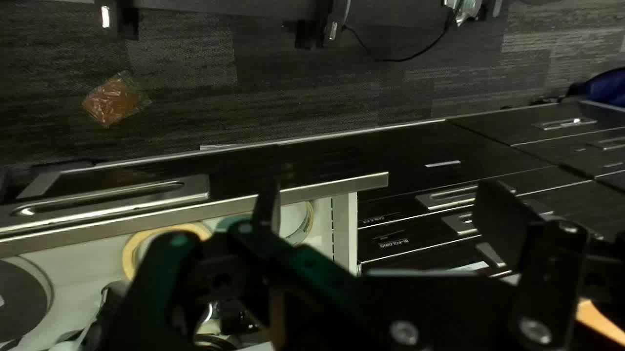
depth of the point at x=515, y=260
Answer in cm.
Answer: 12.8 cm.
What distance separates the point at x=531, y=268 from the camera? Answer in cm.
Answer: 8.9 cm.
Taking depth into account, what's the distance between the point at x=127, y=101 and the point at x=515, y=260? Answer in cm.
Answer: 123.6 cm.
